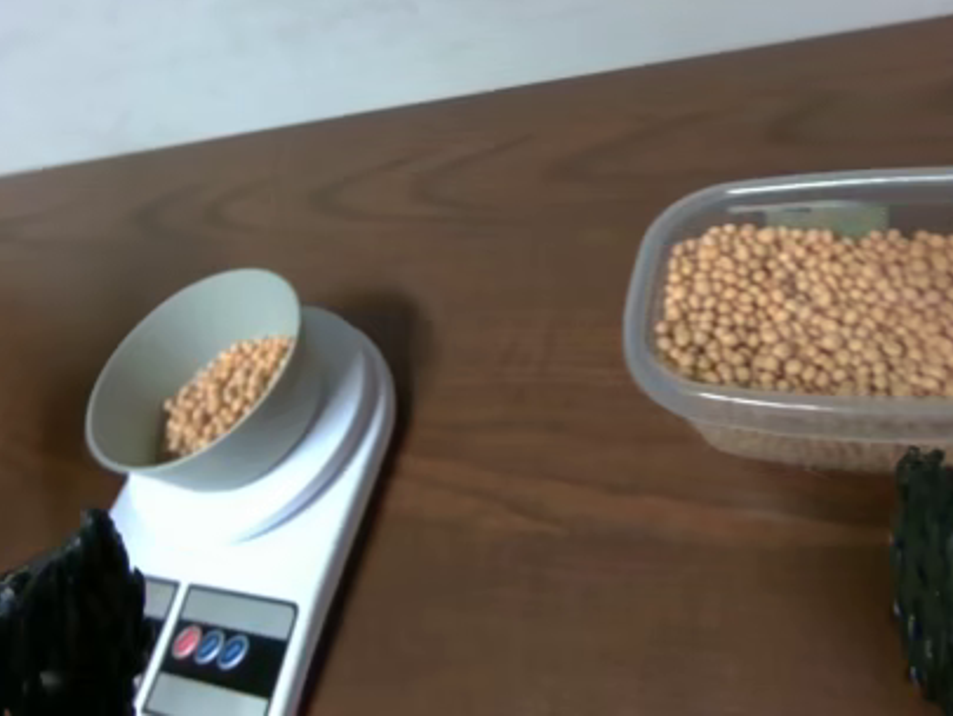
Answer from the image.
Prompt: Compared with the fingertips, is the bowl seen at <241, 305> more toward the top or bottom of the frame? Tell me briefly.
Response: The bowl seen at <241, 305> is closer to the top edge than the fingertips.

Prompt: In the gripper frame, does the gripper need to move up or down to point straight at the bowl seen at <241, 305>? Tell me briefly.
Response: It's down.

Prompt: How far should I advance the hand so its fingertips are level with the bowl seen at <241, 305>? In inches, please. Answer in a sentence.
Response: To be level with the bowl seen at <241, 305>, the gripper must still advance 12.0 inches.

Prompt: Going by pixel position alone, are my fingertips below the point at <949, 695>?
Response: No.

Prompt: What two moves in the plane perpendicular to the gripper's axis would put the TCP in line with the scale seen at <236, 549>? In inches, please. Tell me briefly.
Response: Move the gripper 4.8 inches left and 7.8 inches down.

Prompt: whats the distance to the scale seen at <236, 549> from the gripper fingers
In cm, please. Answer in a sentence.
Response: The separation between the fingertips and the scale seen at <236, 549> measures 31.3 centimetres.

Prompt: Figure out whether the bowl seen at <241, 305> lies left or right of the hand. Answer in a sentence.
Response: Measured against the claw, the bowl seen at <241, 305> lies left.

